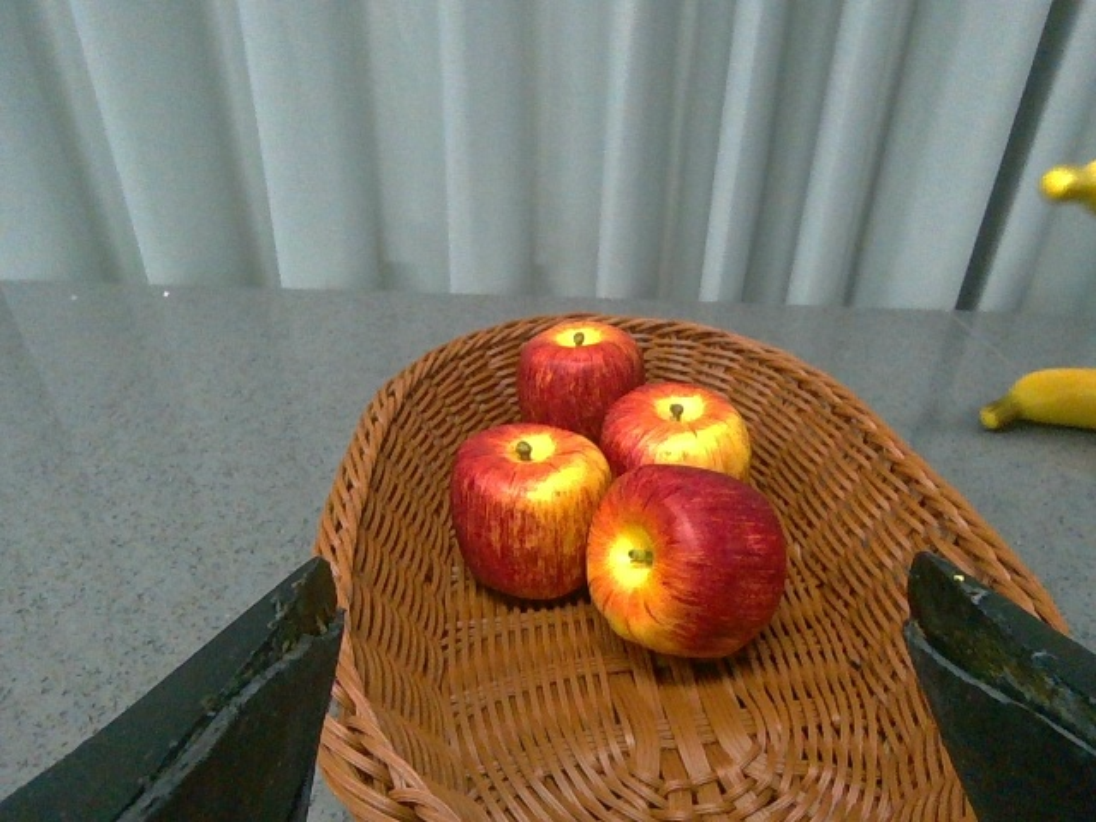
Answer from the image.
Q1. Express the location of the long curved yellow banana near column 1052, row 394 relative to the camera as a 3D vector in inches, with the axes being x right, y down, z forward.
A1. (12.7, -0.7, 17.1)

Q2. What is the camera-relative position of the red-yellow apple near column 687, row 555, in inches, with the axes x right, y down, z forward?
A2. (1.8, 1.7, 8.7)

